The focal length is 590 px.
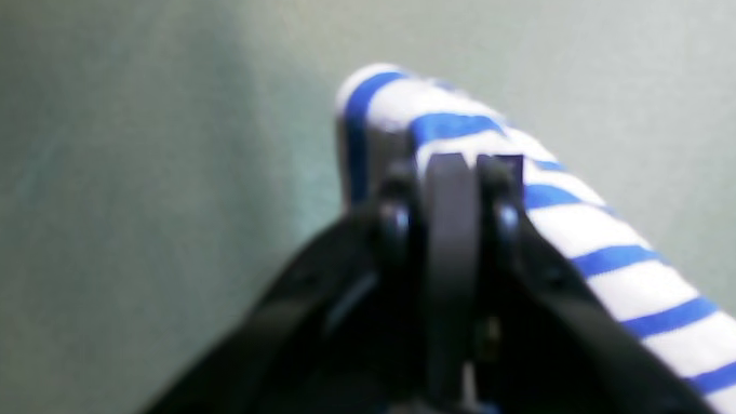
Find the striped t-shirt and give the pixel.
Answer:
[647, 266]

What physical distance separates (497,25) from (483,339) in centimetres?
14.7

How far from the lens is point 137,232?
195mm

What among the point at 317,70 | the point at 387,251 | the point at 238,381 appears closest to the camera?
the point at 238,381

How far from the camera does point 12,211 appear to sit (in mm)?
203

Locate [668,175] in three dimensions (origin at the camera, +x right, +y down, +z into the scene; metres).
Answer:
(0.099, -0.010, 0.183)

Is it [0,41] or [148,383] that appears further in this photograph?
[0,41]

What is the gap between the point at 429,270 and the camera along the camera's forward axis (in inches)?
3.86

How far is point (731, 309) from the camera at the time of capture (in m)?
0.164

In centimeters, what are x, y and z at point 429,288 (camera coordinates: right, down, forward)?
(1.1, 1.4, 9.8)

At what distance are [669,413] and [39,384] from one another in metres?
0.177

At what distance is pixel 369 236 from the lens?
0.098 meters

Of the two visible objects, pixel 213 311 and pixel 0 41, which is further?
pixel 0 41

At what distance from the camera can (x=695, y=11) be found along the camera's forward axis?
207 millimetres

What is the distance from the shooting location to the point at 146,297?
0.610ft

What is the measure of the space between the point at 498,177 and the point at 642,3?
0.487ft

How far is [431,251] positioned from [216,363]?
0.132ft

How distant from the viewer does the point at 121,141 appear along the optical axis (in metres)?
0.209
